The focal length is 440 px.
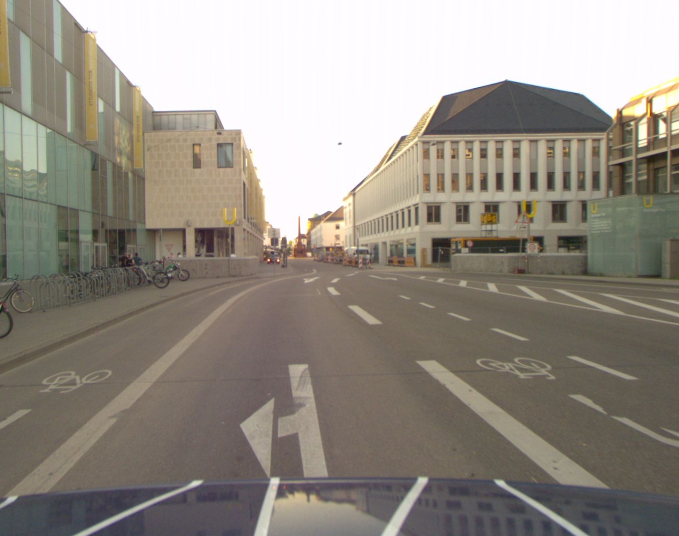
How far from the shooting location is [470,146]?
152 ft

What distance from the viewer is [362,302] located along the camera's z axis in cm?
1314

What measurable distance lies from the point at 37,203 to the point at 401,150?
39.2 meters

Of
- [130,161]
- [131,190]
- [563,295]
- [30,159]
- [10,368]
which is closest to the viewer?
[10,368]

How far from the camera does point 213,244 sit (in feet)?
151

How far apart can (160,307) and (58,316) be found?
9.30 ft

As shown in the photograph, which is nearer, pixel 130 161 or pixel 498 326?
pixel 498 326

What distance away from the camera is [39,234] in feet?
73.2

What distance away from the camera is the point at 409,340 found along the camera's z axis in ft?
25.8

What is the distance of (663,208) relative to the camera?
2356 centimetres

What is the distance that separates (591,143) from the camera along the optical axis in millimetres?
47807

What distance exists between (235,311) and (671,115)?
110 ft

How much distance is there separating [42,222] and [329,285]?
678 inches

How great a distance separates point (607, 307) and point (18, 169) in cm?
2561

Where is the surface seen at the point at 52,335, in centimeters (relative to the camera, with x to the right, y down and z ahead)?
(-573, 134, 793)

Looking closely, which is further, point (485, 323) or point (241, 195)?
point (241, 195)

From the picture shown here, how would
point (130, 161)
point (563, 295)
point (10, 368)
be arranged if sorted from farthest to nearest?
point (130, 161) > point (563, 295) > point (10, 368)

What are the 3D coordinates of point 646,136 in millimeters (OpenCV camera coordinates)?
(23417, -10396, 38125)

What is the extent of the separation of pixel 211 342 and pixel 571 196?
47912 mm

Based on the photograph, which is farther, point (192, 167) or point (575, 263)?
point (192, 167)

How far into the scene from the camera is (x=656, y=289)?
18.1 meters

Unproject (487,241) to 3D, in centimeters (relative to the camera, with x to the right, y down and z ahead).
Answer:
(1202, -227, 3932)

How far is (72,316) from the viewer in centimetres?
1049
